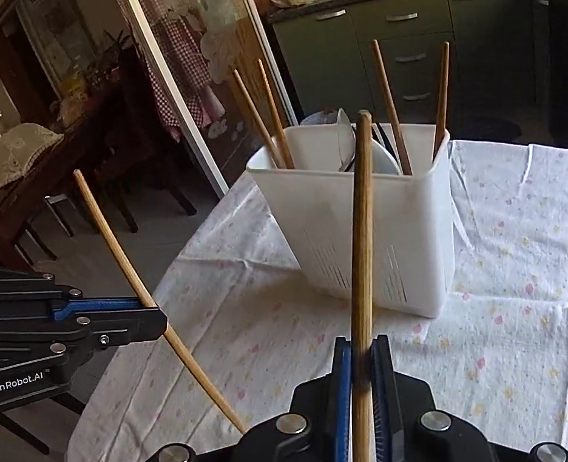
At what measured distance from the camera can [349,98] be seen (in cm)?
190.2

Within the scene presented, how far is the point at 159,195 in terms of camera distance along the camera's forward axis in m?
2.40

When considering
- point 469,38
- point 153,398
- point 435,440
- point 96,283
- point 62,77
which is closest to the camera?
point 435,440

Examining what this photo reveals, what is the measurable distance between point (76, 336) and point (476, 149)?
492 millimetres

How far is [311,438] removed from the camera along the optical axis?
7.2cm

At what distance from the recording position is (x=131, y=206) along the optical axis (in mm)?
2488

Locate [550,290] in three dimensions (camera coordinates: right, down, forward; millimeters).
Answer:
(233, 50, 267)

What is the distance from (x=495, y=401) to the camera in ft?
0.74

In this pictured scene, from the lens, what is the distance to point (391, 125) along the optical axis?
0.26 m

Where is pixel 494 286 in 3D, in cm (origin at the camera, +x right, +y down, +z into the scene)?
(18.8, 4.9, 29.5)

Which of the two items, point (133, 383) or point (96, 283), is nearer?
point (133, 383)

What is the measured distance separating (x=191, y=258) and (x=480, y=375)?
38.4 cm

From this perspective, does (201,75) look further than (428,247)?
Yes

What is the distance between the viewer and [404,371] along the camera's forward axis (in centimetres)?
27.7

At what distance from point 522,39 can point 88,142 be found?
225.4 centimetres

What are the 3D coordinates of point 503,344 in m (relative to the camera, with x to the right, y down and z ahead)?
(0.175, 0.091, 0.255)

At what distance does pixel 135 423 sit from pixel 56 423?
152.7 cm

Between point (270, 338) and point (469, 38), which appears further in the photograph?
point (469, 38)

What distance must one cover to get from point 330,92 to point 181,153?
1.10 meters

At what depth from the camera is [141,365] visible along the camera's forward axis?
39.6cm

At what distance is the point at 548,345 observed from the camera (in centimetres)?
23.5

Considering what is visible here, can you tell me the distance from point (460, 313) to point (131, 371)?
0.36m

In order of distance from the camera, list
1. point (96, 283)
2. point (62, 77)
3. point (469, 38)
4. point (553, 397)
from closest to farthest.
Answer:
1. point (553, 397)
2. point (469, 38)
3. point (96, 283)
4. point (62, 77)
